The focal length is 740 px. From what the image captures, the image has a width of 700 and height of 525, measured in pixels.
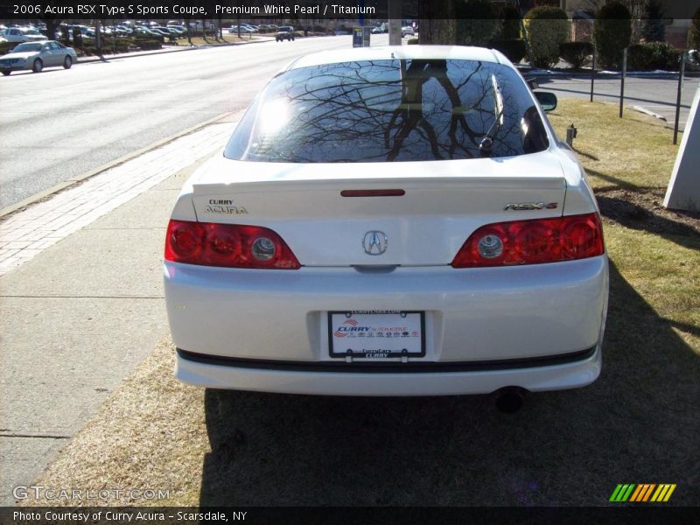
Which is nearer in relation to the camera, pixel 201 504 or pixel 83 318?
pixel 201 504

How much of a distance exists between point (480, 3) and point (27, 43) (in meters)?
22.4

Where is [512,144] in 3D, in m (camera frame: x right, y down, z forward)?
(0.76, -0.55, 3.43)

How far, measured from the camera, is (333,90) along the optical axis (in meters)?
3.98

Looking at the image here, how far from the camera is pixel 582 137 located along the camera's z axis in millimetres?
11562

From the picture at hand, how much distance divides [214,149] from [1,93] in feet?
50.7

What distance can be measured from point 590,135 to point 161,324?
9.03m

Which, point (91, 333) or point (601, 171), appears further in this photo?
point (601, 171)

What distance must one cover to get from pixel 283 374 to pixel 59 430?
1.27 metres

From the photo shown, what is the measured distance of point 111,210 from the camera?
7.79 metres

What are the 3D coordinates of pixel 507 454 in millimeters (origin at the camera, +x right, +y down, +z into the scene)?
(694, 849, 3252)

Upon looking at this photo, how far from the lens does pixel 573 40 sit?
36.1 m

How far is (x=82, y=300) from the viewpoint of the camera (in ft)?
17.0

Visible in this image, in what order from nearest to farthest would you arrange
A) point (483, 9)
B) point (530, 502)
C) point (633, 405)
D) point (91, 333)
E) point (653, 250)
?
point (530, 502) → point (633, 405) → point (91, 333) → point (653, 250) → point (483, 9)

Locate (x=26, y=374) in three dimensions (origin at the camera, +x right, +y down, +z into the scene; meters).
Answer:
(-1.80, 0.62, 4.09)

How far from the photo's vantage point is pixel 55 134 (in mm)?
14109

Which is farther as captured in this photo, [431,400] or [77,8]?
[77,8]

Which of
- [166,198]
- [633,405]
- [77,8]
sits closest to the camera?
[633,405]

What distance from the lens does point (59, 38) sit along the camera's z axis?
58.6m

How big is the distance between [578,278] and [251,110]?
2046 mm

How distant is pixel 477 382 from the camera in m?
2.95

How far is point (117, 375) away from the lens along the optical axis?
4051mm

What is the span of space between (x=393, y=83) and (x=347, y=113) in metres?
0.45
